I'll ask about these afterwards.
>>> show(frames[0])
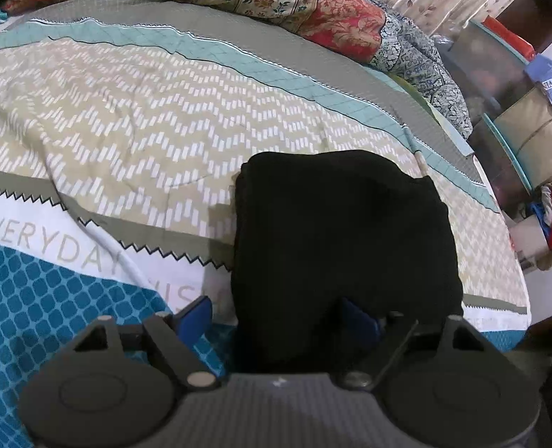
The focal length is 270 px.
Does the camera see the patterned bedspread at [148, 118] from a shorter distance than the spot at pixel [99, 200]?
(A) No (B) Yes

A

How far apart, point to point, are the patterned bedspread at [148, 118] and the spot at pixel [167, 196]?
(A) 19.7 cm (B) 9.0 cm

B

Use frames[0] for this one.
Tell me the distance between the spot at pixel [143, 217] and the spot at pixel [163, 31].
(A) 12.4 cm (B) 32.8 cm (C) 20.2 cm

B

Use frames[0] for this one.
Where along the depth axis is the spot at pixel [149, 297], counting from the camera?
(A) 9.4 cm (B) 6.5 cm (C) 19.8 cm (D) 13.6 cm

D

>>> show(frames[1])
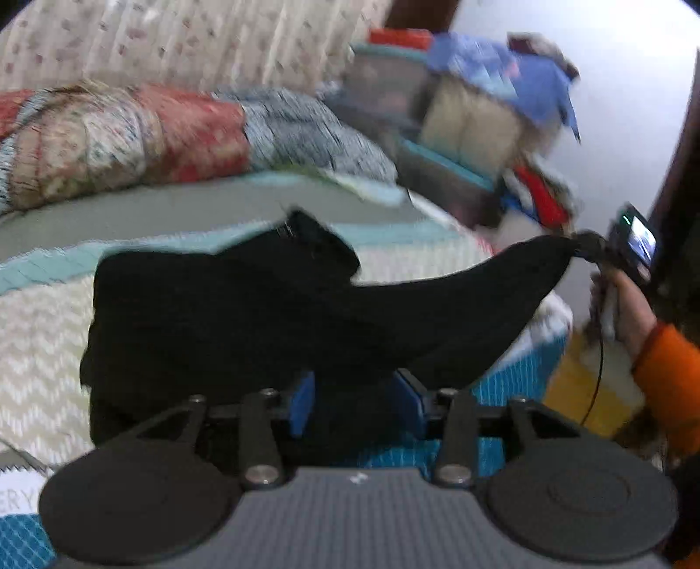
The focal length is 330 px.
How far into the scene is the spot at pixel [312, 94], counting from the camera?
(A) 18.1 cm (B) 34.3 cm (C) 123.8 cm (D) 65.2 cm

C

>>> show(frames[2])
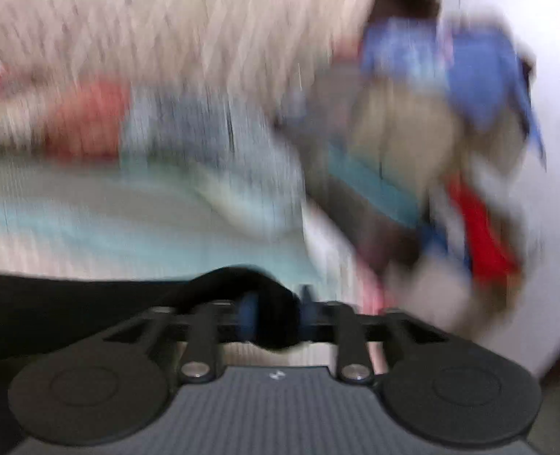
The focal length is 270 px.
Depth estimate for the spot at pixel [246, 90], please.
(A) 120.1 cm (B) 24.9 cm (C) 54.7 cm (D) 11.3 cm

A

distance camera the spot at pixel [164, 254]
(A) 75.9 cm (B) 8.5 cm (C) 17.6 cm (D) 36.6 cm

D

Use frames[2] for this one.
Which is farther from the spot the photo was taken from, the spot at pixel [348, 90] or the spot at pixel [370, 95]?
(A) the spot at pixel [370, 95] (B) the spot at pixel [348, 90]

B

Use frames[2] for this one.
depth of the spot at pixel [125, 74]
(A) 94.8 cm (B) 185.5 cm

A

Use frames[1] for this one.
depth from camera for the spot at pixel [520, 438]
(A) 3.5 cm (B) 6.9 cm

B

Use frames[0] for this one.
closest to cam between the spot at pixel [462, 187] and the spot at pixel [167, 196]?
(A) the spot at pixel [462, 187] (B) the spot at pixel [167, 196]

B

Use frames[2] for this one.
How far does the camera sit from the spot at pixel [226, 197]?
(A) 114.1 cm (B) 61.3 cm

B

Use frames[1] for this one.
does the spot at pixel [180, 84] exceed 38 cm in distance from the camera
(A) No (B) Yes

B

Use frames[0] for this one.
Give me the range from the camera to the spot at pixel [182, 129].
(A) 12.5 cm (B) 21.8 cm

B

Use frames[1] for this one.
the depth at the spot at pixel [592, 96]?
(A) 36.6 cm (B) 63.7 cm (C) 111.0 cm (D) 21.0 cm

C

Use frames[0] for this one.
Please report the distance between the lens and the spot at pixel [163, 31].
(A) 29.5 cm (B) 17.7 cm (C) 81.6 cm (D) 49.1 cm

A

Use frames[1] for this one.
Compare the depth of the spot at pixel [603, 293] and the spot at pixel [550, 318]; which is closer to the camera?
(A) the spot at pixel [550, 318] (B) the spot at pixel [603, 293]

B

